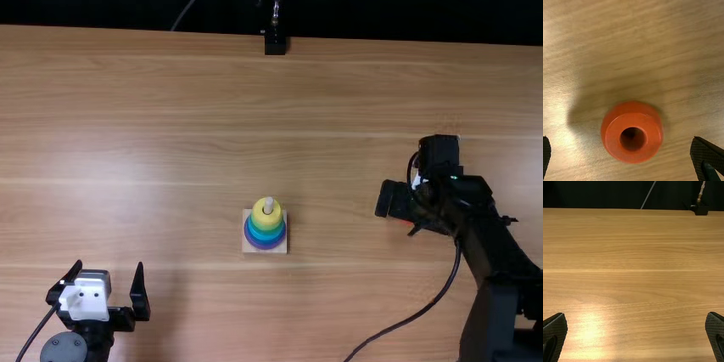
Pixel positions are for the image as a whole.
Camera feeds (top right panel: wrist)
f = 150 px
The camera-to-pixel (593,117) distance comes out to 0.11m.
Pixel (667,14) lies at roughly 0.10m from the camera.
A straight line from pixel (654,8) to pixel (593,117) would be 0.09m long.
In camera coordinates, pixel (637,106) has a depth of 0.10m.
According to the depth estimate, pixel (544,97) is 0.11m from the camera.
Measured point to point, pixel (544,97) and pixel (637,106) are 0.07m apart.
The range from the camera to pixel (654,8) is 0.10m.
